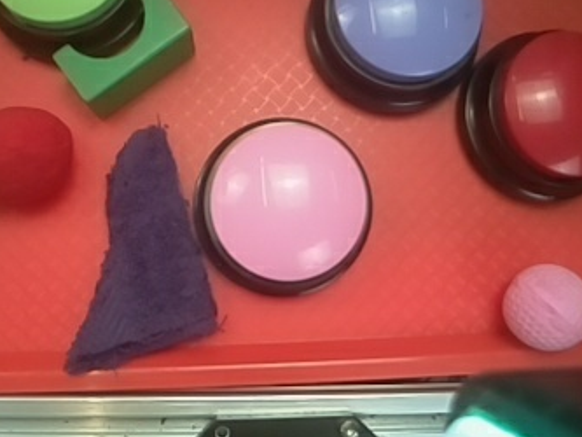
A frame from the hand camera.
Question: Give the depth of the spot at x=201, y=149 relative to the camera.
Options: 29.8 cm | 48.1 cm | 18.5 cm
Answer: 29.8 cm

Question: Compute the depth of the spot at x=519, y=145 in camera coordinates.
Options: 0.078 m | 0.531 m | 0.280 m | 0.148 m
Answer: 0.280 m

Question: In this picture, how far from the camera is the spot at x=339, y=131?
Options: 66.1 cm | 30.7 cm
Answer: 30.7 cm

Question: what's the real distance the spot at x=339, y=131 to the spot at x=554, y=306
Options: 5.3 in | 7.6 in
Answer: 5.3 in

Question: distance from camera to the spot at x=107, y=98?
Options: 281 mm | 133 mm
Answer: 281 mm

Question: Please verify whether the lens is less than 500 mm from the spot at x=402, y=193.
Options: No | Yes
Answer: Yes

